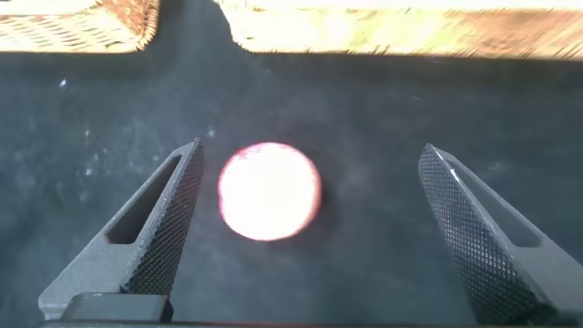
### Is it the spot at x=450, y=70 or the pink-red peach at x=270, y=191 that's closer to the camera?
Going with the pink-red peach at x=270, y=191.

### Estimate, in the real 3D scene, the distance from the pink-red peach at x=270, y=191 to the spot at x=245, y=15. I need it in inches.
They're about 4.8 inches apart.

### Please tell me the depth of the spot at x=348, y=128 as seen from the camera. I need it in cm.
23.9 centimeters from the camera.

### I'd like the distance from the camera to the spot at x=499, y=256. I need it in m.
Depth: 0.078 meters.

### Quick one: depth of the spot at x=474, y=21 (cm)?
The spot at x=474, y=21 sits about 18.7 centimeters away.

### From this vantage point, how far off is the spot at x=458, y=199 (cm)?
Estimated at 9.9 centimeters.

